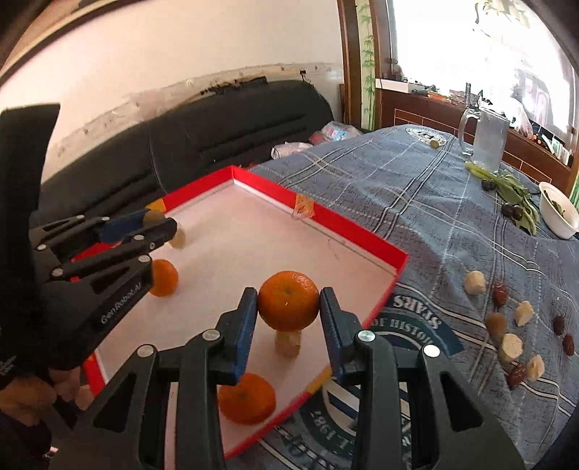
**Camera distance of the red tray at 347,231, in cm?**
20.9 cm.

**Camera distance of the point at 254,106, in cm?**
93.5 cm.

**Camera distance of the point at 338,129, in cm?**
92.4 cm.

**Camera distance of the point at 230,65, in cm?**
92.2 cm.

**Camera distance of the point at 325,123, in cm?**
116.9 cm.

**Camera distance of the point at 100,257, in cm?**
9.1 cm.

